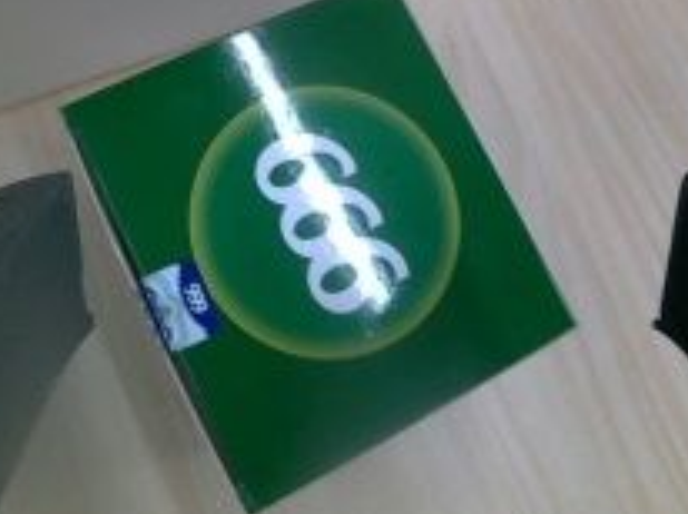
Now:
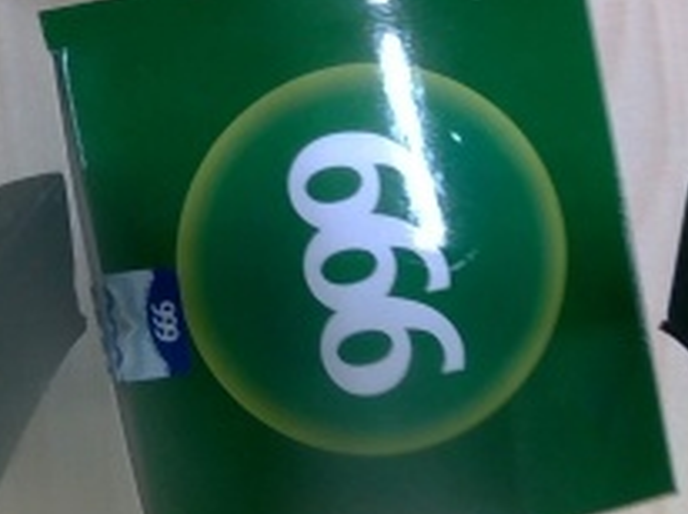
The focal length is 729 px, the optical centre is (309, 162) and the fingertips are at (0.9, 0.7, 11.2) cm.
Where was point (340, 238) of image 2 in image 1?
[301, 207]
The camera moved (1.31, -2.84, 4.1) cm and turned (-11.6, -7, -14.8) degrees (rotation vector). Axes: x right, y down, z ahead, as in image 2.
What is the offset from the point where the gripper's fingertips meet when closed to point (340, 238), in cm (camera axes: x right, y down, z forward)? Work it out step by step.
In image 1: (301, 207)
Lens distortion: small
Without the rotation = (301, 207) rotated by (11.6, 7, 14.8) degrees = (398, 68)
Shift in y = 68 - 238 = -170 px
Pixels from centre = 68 - 162 = -94 px
Depth = (focal length * move down - pixels from centre * move ahead) / shift = (729 * (-2.84) - (-94) * 4.1) / (-170) = (-2070.36 - (-385.4)) / (-170) = -1684.96 / (-170) = 9.9 cm
Right of the camera = (x - centre x) * depth / focal length = (340 - 309) * 9.9 / 729 = 0.4 cm
Down from the camera = (y - centre y) * depth / focal length = (238 - 162) * 9.9 / 729 = 1.0 cm
Offset = (right, down, depth) - fingertips = (0.4, 1.0, 9.9) - (0.9, 0.7, 11.2) = (-0.5, 0.3, -1.3) cm
Would the fingertips close on that exact spot? yes
